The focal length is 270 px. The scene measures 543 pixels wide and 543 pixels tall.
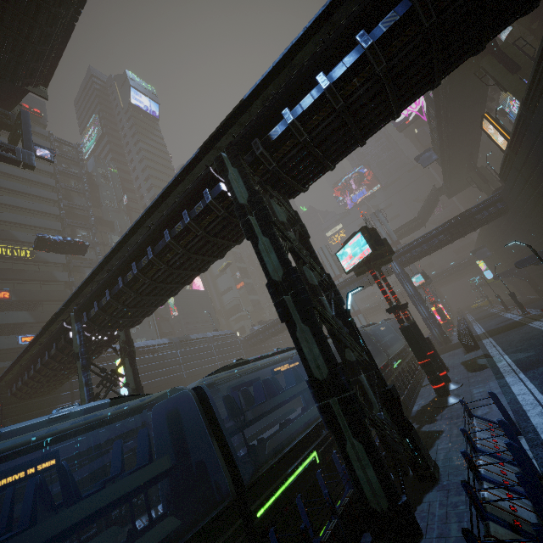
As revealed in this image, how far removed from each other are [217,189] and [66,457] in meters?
26.6

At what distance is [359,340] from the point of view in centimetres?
891

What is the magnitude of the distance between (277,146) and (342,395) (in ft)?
25.4

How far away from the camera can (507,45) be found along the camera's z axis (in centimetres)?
2275

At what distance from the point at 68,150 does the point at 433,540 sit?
72950 millimetres

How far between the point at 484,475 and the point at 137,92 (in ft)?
313

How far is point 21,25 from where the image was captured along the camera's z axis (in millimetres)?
16266

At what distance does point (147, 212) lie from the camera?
37.5ft

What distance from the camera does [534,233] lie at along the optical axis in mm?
27906

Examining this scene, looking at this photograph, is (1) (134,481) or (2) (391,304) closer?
(1) (134,481)

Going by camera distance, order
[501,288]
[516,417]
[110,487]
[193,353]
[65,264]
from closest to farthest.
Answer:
1. [110,487]
2. [516,417]
3. [193,353]
4. [65,264]
5. [501,288]

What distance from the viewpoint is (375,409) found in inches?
345

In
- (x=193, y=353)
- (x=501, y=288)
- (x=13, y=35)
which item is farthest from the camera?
(x=501, y=288)

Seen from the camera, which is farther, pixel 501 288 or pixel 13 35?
pixel 501 288

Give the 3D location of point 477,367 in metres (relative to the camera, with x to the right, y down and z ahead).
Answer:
(12.50, 5.85, 16.50)

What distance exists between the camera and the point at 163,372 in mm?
32312

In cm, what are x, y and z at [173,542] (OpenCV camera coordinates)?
(-258, 713, 714)

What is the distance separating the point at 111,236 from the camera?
52.1 m

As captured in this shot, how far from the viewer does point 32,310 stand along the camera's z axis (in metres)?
34.2

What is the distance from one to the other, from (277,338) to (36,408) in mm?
37768

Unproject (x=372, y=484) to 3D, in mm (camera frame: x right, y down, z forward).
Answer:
(2338, 4902, 6262)

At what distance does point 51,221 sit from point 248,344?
36192 mm
